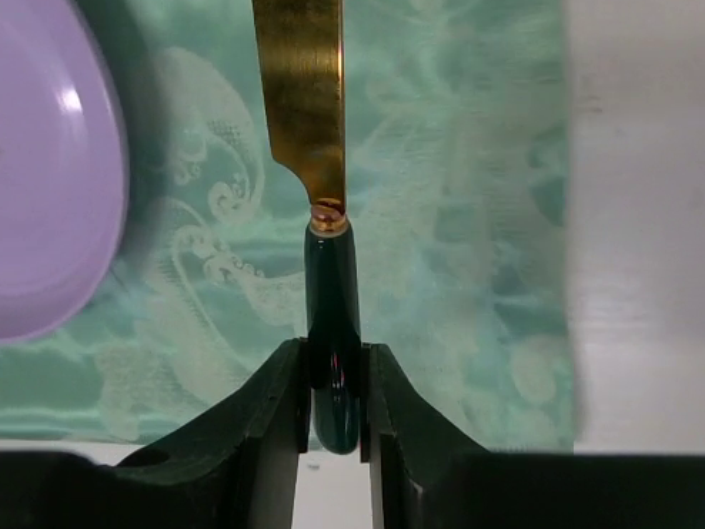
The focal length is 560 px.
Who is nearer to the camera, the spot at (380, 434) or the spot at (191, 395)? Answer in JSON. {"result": "spot at (380, 434)"}
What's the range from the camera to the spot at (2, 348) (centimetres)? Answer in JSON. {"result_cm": 29.1}
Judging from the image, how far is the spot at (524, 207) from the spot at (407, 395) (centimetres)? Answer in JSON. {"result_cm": 12.8}
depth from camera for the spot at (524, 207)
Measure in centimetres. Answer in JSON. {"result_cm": 20.9}
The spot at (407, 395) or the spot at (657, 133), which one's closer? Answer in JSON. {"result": "spot at (407, 395)"}
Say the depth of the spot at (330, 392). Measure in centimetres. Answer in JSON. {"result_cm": 10.8}
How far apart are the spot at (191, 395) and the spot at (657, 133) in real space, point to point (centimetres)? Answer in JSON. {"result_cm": 22.8}
